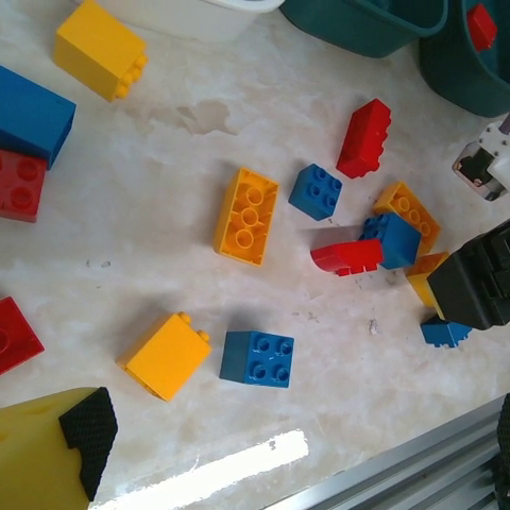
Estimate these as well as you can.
If the frame were rotated by one half-turn, where would the small blue brick at x=18, y=116 sit relative to the blue four-stud plastic brick at x=257, y=358, left or right?
[A] left
[B] right
=> [B]
Sweeping across the picture rightward, which of the small blue brick at x=18, y=116 or the blue four-stud plastic brick at x=257, y=358 gets touched last?
[A] the blue four-stud plastic brick
[B] the small blue brick
=> [A]
